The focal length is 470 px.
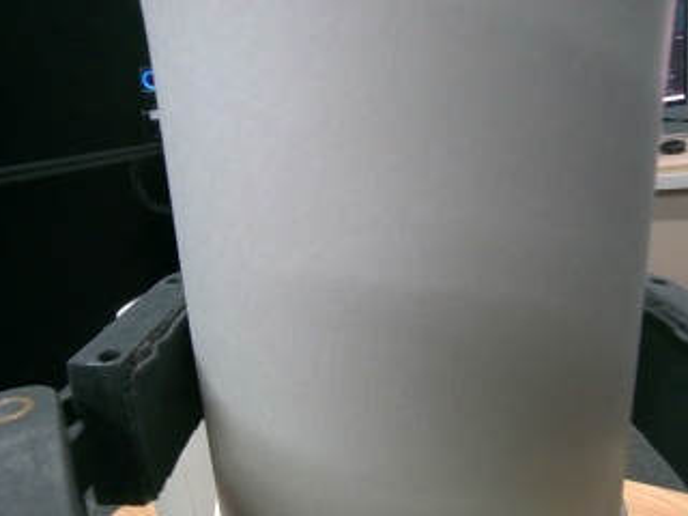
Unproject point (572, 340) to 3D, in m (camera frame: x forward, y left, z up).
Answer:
(0.059, -0.030, -0.011)

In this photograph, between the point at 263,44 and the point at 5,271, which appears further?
the point at 5,271

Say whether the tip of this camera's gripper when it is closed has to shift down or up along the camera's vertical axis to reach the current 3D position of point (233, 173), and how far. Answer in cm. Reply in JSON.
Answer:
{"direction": "up", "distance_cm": 1.7}

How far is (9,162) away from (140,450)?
4.599 feet

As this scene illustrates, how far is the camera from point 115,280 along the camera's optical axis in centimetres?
139.5

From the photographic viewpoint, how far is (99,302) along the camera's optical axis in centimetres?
135.9

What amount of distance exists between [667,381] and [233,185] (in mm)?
74

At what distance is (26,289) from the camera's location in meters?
1.221

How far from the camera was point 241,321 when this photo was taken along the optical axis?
0.064 metres

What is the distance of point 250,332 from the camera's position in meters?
0.063

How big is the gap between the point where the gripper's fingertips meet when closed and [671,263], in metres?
1.459

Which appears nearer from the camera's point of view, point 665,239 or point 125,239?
point 665,239

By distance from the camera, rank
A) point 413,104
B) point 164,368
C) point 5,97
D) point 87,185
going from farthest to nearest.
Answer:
point 87,185, point 5,97, point 164,368, point 413,104

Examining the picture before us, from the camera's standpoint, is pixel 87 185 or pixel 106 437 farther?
pixel 87 185

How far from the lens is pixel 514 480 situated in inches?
2.47

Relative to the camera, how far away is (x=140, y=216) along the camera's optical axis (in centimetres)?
145.7

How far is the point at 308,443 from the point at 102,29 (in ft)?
5.284

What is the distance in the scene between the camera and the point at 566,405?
0.062 metres

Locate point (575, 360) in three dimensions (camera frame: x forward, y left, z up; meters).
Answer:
(0.060, -0.031, -0.014)

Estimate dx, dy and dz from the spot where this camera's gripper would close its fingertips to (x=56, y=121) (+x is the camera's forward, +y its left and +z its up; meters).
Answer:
(1.158, 0.773, 0.368)

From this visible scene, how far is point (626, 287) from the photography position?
0.062 m

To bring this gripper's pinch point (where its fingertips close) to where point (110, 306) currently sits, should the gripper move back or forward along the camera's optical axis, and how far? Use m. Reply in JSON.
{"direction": "forward", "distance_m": 1.273}

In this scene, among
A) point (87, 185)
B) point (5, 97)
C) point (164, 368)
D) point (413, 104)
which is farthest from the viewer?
point (87, 185)

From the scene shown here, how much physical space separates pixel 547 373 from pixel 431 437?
0.017 m

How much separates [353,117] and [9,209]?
140.7 cm

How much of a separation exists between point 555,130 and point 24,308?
56.57 inches

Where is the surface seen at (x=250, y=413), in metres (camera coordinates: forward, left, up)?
(0.068, 0.013, -0.022)
